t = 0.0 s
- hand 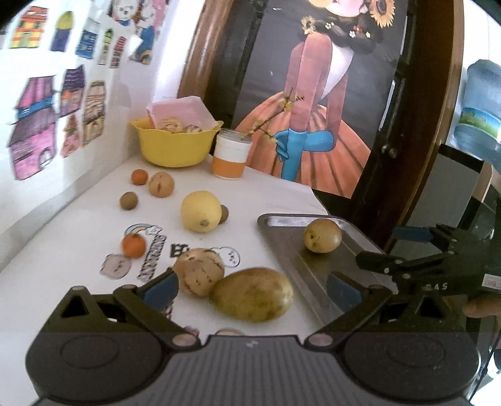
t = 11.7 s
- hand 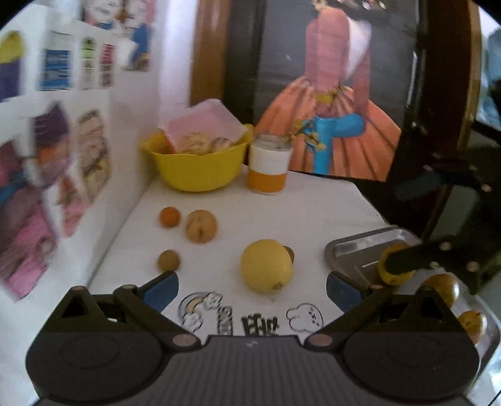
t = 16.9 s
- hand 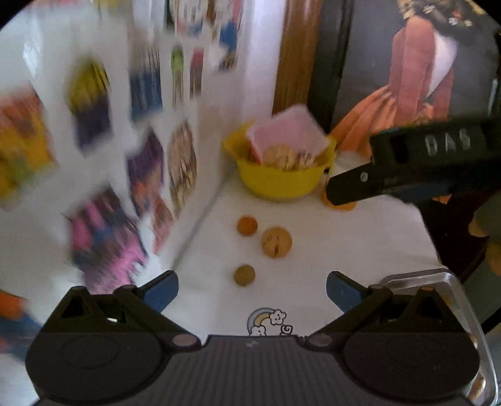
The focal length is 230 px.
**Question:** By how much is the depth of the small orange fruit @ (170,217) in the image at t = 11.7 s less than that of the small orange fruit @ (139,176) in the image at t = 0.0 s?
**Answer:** 2.1 in

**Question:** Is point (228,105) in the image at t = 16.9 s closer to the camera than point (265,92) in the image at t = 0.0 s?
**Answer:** Yes

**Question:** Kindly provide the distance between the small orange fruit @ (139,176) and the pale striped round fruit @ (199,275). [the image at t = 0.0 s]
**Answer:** 10.7 in

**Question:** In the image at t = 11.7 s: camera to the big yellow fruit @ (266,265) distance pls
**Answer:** 9.0 in

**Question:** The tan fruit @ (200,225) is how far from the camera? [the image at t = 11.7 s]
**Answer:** 11.8 in

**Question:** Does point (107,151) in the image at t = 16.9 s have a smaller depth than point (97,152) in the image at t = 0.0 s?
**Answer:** Yes

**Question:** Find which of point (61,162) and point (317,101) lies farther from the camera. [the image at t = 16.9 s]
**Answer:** Point (317,101)

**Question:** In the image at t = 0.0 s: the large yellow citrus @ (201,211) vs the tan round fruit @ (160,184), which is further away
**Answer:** The tan round fruit

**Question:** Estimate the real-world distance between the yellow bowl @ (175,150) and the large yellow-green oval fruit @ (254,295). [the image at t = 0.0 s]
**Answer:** 14.4 in

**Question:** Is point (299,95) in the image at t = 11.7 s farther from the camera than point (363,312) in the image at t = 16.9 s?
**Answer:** Yes

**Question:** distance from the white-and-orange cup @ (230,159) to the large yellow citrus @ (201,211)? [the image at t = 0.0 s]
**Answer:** 9.6 in

